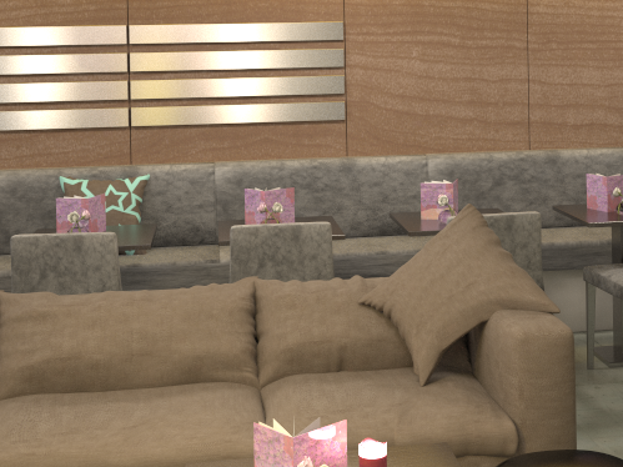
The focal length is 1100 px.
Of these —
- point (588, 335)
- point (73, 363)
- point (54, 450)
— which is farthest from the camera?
point (588, 335)

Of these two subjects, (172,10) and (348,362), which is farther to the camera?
(172,10)

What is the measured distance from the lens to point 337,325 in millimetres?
3535

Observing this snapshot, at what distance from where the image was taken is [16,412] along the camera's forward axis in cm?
333

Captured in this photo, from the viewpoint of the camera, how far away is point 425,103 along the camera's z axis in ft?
18.5

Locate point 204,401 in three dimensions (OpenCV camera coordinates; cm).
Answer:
(-31, 48, 335)

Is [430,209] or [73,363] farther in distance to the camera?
[430,209]

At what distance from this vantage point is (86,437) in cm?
312

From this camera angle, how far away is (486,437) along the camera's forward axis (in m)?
3.13

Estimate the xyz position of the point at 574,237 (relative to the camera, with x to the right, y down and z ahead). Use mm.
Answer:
(1275, 26, 5338)

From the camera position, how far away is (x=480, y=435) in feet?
10.3

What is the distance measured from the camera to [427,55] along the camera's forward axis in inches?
220

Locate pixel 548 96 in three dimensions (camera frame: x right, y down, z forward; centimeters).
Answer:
(124, -71, 569)

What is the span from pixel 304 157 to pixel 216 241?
61 centimetres

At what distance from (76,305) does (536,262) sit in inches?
69.6

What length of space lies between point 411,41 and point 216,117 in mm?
1061

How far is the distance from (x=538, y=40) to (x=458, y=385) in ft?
9.11

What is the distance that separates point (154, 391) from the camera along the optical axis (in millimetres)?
3476

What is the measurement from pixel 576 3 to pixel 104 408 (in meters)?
3.45

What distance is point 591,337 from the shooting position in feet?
15.8

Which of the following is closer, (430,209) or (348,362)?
(348,362)

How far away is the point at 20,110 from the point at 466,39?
225 centimetres

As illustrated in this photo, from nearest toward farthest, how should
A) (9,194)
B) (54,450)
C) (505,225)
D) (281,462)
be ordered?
1. (281,462)
2. (54,450)
3. (505,225)
4. (9,194)
